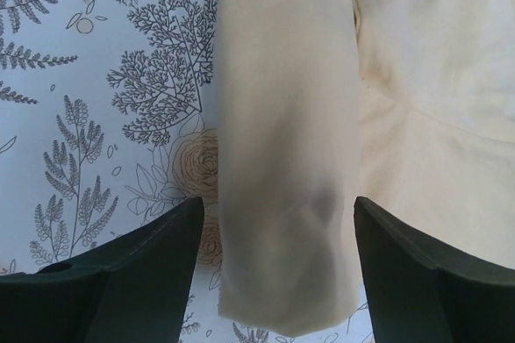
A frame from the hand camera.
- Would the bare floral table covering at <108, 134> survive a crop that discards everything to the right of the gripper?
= yes
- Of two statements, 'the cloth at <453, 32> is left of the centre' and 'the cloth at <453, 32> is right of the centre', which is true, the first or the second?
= the second
